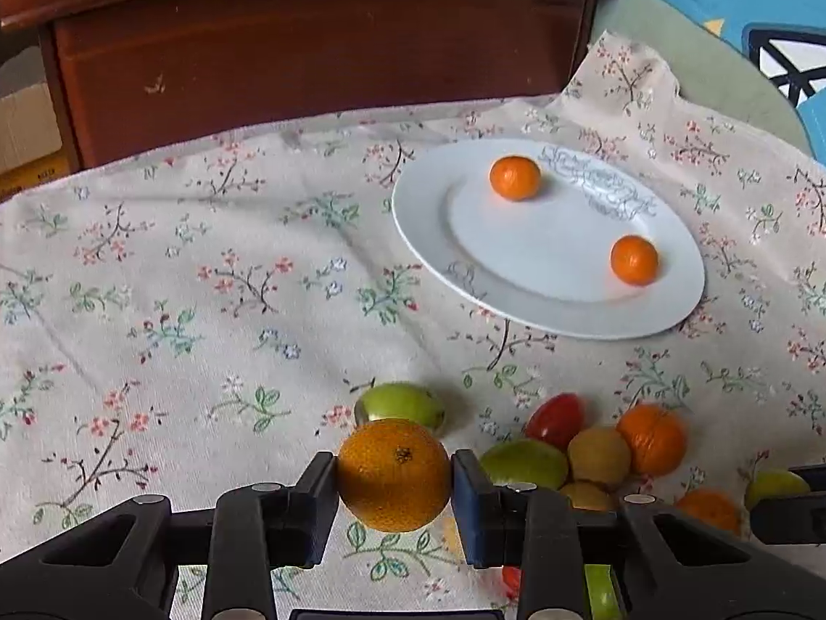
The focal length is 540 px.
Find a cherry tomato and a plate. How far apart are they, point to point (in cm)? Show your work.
Cherry tomato: at (556, 420), depth ≈ 21.4 cm
Plate: at (536, 260), depth ≈ 31.0 cm
Offset in the image plane ≈ 8.0 cm
Depth offset = 31.0 − 21.4 = 9.6 cm
Straight-line distance = √(offset in the image plane² + depth offset²) = √(8.0² + 9.6²) = 12.5 cm
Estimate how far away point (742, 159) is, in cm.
34.1
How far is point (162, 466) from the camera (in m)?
0.207
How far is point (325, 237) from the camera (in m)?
0.309
